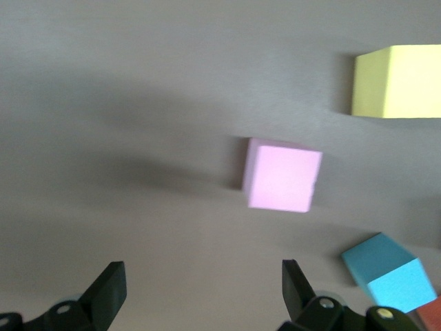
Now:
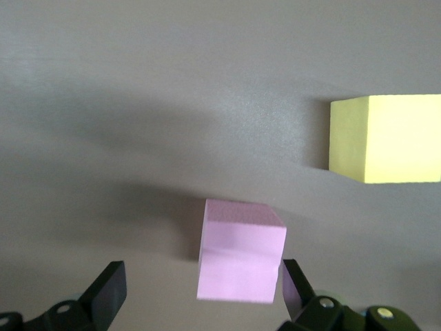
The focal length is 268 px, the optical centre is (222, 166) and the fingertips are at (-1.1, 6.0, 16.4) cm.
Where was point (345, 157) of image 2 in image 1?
[368, 100]
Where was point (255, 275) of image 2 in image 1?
[296, 190]
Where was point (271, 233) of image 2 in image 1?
[309, 156]
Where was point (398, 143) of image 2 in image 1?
[413, 85]
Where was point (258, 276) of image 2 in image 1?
[297, 191]
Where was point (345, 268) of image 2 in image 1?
[361, 199]
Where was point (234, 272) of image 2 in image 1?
[279, 187]
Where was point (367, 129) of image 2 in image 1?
[389, 74]
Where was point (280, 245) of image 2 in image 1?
[315, 166]
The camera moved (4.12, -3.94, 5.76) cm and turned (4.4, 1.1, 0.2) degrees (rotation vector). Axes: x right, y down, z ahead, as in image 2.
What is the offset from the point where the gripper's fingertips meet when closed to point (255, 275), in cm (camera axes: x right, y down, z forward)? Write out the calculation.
Same point in image 1: (296, 190)
Lens distortion: small
With the camera's turn undone = (296, 190) rotated by (-4.4, -1.1, -0.2) degrees = (291, 211)
Parallax in y = 211 - 275 = -64 px
Pixels from centre = 211 - 166 = 45 px
Depth = (focal length * move down - pixels from centre * move ahead) / parallax = (268 * (-3.94) - 45 * 5.76) / (-64) = (-1055.92 - 259.2) / (-64) = -1315.12 / (-64) = 20.5 cm
Right of the camera = (x - centre x) * depth / focal length = (255 - 222) * 20.5 / 268 = 2.5 cm
Down from the camera = (y - centre y) * depth / focal length = (275 - 166) * 20.5 / 268 = 8.3 cm
Offset = (right, down, depth) - fingertips = (2.5, 8.3, 20.5) - (-1.1, 6.0, 16.4) = (3.6, 2.3, 4.1) cm
If I closed now, would that point be between the fingertips? no
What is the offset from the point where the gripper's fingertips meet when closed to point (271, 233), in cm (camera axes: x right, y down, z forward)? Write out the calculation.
Same point in image 1: (309, 156)
Lens distortion: small
With the camera's turn undone = (309, 156) rotated by (-4.4, -1.1, -0.2) degrees = (303, 176)
Parallax in y = 176 - 233 = -57 px
Pixels from centre = 176 - 166 = 10 px
Depth = (focal length * move down - pixels from centre * move ahead) / parallax = (268 * (-3.94) - 10 * 5.76) / (-57) = (-1055.92 - 57.6) / (-57) = -1113.52 / (-57) = 19.5 cm
Right of the camera = (x - centre x) * depth / focal length = (271 - 222) * 19.5 / 268 = 3.6 cm
Down from the camera = (y - centre y) * depth / focal length = (233 - 166) * 19.5 / 268 = 4.9 cm
Offset = (right, down, depth) - fingertips = (3.6, 4.9, 19.5) - (-1.1, 6.0, 16.4) = (4.7, -1.1, 3.1) cm
If I closed now, would that point be between the fingertips? no
